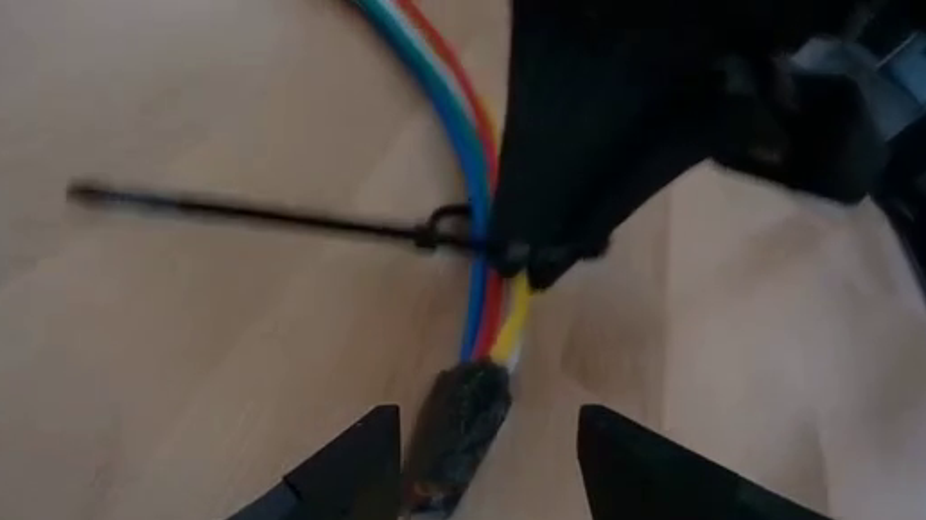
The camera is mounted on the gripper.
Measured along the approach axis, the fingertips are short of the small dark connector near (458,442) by 20 millimeters.
